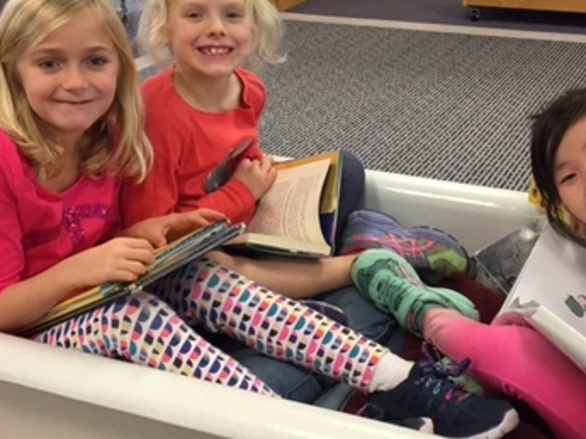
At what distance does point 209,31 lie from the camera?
1.61 metres

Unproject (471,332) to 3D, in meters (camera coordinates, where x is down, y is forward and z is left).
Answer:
(0.18, 1.40, -0.28)

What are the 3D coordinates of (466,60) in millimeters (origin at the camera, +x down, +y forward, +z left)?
(-718, 4016, -783)

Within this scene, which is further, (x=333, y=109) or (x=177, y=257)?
(x=333, y=109)

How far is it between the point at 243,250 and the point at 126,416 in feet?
1.63

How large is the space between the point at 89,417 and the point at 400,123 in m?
2.18

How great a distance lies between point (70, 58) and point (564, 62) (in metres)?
2.99

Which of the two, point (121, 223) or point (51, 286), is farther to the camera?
point (121, 223)

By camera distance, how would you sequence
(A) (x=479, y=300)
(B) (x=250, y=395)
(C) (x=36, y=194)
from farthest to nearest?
1. (A) (x=479, y=300)
2. (C) (x=36, y=194)
3. (B) (x=250, y=395)

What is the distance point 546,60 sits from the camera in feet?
12.9

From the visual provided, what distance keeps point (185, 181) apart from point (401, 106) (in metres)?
1.91

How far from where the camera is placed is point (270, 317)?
1.46 meters

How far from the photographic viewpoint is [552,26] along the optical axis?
454 cm

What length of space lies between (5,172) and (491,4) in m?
3.78

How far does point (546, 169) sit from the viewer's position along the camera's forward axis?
132cm

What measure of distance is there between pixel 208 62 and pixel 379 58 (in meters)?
2.57

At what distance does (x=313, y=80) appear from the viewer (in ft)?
12.5

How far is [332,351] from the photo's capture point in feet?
4.65

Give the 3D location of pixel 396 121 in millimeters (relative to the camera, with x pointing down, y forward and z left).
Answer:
(-357, 3274, -378)

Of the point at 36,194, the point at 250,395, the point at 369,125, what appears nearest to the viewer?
the point at 250,395

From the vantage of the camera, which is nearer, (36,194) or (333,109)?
(36,194)

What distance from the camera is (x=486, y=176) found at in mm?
2730

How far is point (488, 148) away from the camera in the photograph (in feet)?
9.69
